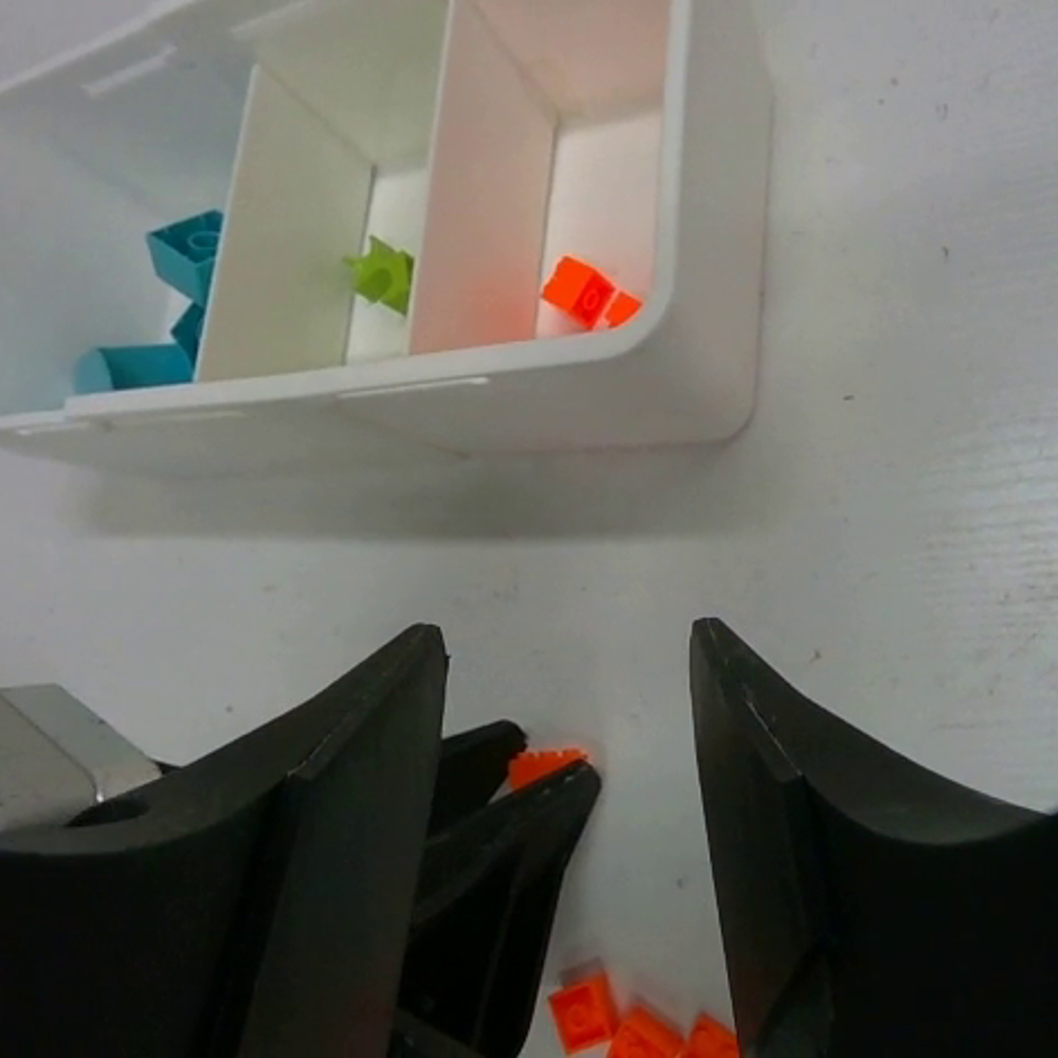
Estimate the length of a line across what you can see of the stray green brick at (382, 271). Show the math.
Physical span ≈ 2.1 cm
Edge pixels: (368, 300), (393, 250)
Span in pixels = √((393 - 368)² + (300 - 250)²) = 56 px
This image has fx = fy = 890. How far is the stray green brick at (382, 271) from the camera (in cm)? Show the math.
Depth = focal length × physical span / span in pixels = 890 × 2.1 / 56 = 33.4 cm
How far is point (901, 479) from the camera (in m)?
0.238
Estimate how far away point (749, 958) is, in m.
0.095
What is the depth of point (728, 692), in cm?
10.8
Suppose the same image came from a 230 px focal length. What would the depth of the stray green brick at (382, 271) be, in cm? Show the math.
Depth = focal length × physical span / span in pixels = 230 × 2.1 / 56 = 8.6 cm
